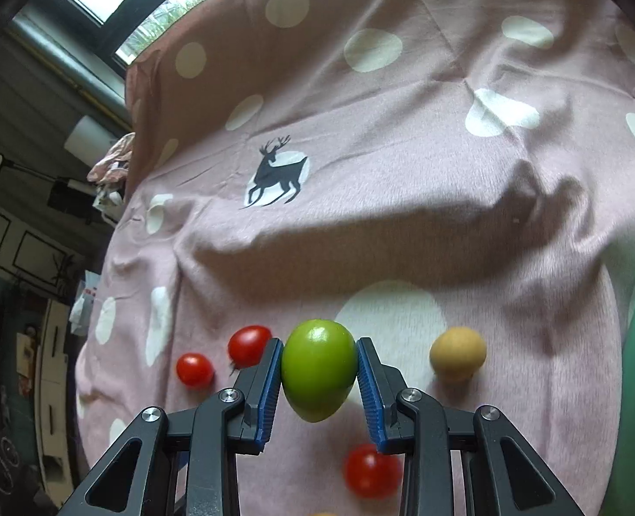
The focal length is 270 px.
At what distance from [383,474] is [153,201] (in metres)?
0.40

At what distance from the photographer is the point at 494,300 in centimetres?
11.4

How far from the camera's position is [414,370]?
12.1 centimetres

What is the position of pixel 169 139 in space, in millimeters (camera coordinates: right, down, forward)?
(-284, -234, 422)

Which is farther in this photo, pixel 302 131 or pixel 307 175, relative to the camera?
pixel 302 131

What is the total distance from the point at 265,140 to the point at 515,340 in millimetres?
282

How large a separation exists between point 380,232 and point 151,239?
30.1cm

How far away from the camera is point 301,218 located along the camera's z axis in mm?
154

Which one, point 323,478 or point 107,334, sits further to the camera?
point 107,334

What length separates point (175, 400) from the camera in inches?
6.34

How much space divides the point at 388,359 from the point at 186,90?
1.626 ft

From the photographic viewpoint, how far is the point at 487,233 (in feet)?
0.37

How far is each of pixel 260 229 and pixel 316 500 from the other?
170 millimetres

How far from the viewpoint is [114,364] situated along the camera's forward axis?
241 mm

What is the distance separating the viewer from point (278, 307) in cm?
17.3

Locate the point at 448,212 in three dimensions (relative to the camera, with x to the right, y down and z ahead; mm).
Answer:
(63, -23, 117)

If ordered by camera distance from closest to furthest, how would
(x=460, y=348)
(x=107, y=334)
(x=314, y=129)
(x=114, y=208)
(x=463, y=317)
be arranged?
(x=460, y=348) → (x=463, y=317) → (x=314, y=129) → (x=107, y=334) → (x=114, y=208)

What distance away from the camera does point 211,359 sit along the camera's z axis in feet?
0.59

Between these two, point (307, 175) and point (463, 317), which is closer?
point (463, 317)

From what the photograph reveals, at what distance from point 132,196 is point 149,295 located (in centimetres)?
31.6

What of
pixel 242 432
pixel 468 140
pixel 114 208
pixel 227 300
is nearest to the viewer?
pixel 242 432

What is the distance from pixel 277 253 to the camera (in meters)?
0.16

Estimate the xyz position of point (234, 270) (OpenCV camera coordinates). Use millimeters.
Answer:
(-57, 8, 178)
